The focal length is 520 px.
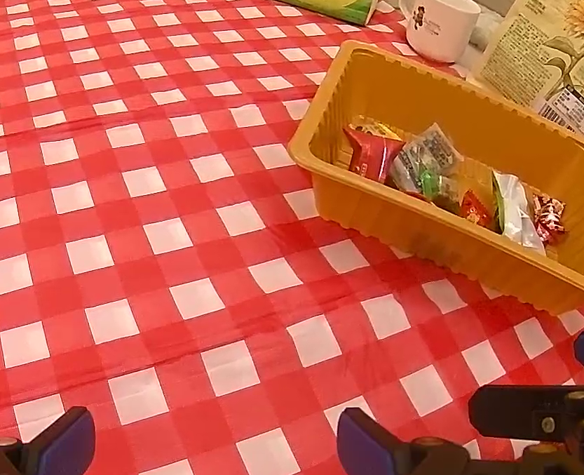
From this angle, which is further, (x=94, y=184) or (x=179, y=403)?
(x=94, y=184)

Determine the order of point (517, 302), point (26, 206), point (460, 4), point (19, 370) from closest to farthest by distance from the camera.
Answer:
point (19, 370) → point (26, 206) → point (517, 302) → point (460, 4)

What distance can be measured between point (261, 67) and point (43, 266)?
0.329 m

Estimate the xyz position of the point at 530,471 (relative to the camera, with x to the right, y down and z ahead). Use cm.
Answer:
(4.5, 4.1, 8.2)

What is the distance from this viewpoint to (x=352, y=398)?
30.6 centimetres

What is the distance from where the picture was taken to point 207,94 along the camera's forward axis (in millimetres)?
484

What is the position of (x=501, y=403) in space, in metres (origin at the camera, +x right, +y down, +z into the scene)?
(0.079, 0.058, 0.175)

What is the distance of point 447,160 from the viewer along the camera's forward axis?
455 mm

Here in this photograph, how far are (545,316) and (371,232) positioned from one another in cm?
16.0

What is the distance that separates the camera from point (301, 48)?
1.938 ft

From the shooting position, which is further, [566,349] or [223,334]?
[566,349]

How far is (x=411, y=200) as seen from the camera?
33.5cm

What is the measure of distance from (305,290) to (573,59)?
1.441ft

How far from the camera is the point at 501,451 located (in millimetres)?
302

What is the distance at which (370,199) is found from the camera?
0.359m

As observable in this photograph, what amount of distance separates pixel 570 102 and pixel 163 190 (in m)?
0.460

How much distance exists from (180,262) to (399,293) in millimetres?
153

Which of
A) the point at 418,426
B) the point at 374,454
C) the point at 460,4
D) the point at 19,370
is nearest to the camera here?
the point at 374,454

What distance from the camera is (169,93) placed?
1.559 feet

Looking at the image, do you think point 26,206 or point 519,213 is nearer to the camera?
point 26,206

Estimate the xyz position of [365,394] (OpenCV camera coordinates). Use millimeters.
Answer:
(47, 95, 309)

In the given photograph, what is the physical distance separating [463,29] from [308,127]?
1.232 feet

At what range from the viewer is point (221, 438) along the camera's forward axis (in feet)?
0.888
